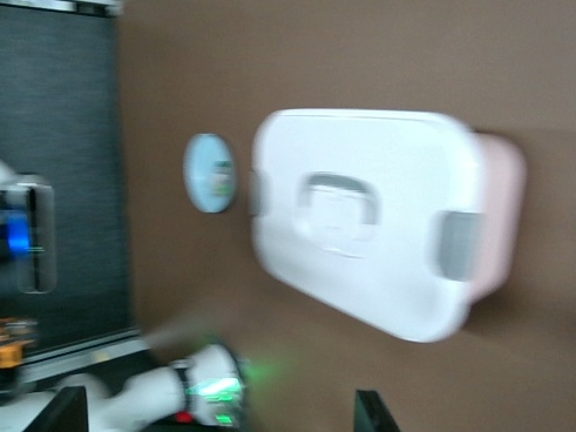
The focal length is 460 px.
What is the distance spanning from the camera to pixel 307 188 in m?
0.603

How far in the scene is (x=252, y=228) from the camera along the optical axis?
0.981 m

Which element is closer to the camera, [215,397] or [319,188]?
[319,188]

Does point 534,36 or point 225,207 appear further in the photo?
point 225,207

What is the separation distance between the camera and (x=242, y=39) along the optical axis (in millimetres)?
930

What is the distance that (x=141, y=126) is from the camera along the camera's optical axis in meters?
1.407

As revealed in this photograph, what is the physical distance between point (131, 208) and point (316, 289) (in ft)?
3.694

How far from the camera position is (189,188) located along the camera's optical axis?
119.2 cm

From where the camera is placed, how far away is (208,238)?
3.773ft

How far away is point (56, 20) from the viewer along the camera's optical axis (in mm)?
1416

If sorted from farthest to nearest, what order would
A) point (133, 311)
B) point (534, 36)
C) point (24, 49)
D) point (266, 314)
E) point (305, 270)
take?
point (133, 311) > point (24, 49) > point (266, 314) > point (305, 270) > point (534, 36)

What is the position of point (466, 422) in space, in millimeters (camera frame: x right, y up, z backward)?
(243, -282, -623)

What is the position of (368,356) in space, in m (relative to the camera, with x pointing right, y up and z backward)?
(0.134, -0.233, -0.756)

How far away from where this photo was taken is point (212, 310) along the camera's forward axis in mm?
1175

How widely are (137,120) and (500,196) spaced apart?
3.900 ft

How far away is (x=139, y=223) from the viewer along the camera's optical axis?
1523mm

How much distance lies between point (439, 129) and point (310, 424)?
69.1 centimetres

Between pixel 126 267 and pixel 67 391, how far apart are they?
1636 millimetres

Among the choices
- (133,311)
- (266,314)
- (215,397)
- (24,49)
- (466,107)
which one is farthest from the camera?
(133,311)

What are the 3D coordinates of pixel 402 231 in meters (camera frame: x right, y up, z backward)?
(0.120, -0.017, -0.487)

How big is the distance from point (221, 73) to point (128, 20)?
0.590 metres

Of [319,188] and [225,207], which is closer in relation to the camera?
[319,188]

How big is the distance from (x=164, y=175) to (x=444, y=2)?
0.927 m
